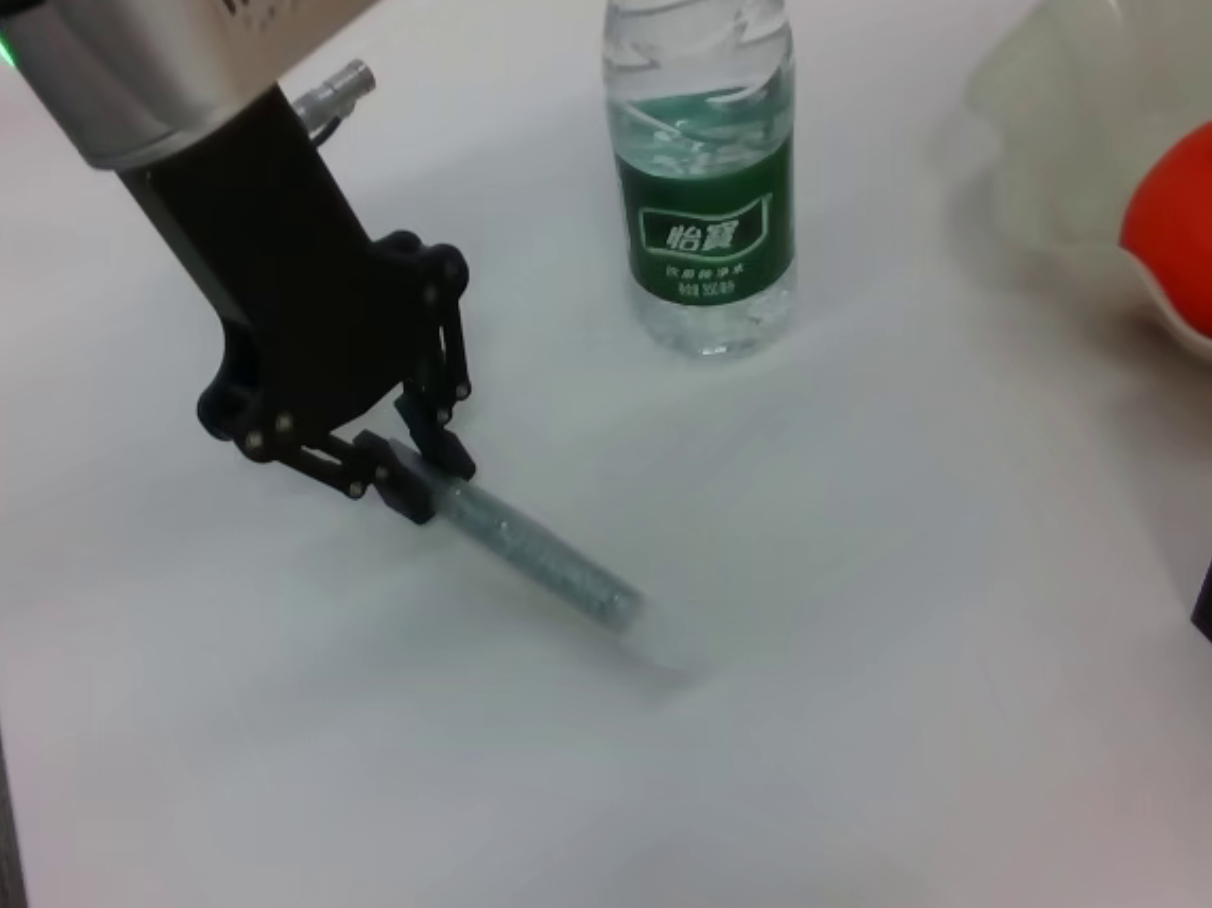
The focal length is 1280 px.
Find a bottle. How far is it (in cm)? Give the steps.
Pixel: (705, 164)
Endpoints: (618, 172), (792, 172)
Size in pixels = 792 - 618 = 174 px
True size ≈ 5.6 cm
Depth = focal length × true size / size in pixels = 1280 × 5.6 / 174 = 41.2 cm
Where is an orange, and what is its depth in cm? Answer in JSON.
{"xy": [1187, 228], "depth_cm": 40.5}
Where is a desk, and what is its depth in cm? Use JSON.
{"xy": [828, 792], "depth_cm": 35.3}
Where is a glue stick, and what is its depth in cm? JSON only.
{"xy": [548, 561], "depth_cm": 39.1}
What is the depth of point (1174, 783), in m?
0.341
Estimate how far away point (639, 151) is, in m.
0.408
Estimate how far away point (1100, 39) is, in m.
0.484
